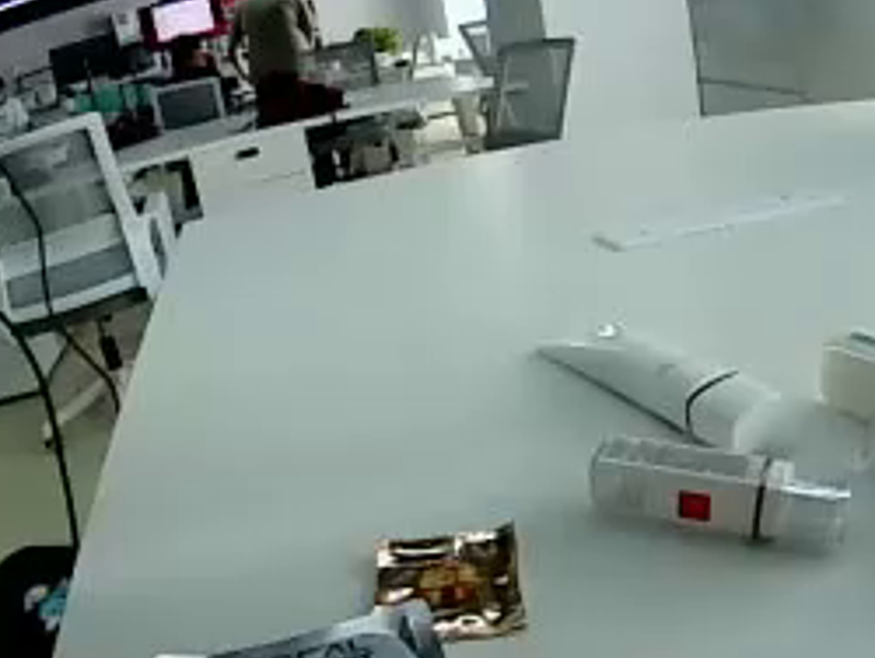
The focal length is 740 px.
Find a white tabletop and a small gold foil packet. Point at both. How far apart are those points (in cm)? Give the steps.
White tabletop: at (383, 400), depth ≈ 47.7 cm
Small gold foil packet: at (453, 575), depth ≈ 31.2 cm
Difference in the image plane ≈ 7.3 cm
Depth difference = 47.7 − 31.2 = 16.5 cm
Straight-line distance = √(difference in the image plane² + depth difference²) = √(7.3² + 16.5²) = 18.0 cm
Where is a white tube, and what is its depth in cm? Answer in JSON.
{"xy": [659, 386], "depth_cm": 38.1}
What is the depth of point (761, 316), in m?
0.47
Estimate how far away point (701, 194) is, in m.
0.77
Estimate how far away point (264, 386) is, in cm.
53.2
